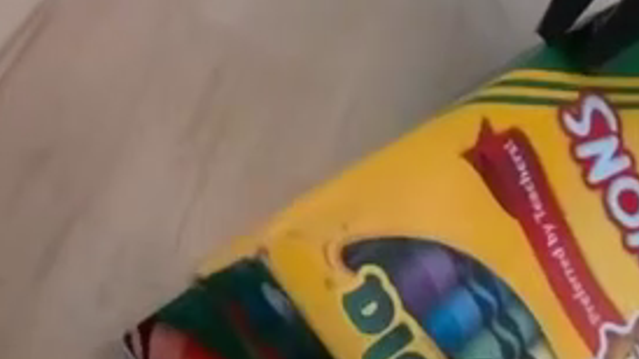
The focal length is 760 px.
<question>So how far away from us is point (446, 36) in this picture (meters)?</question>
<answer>Somewhere near 0.14 meters.</answer>
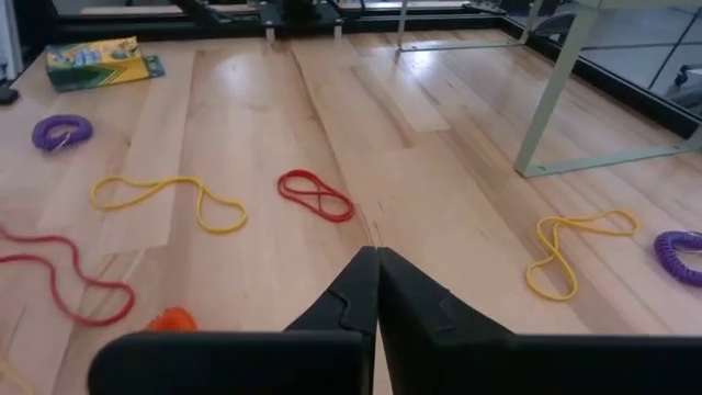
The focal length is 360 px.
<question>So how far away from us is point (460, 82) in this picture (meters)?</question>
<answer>Somewhere near 0.47 meters.</answer>
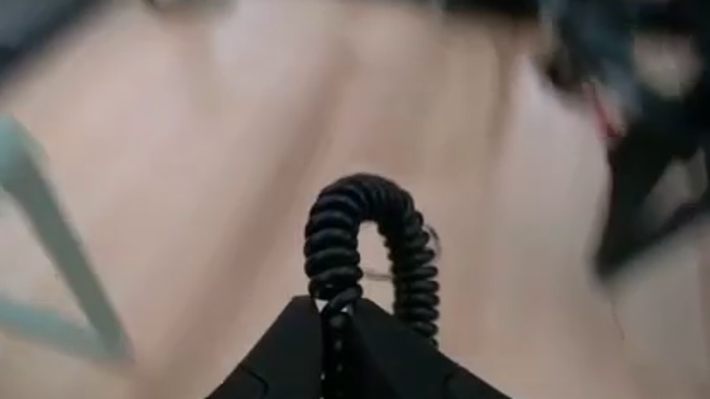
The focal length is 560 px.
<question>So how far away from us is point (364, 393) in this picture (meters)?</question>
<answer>Somewhere near 0.08 meters.</answer>
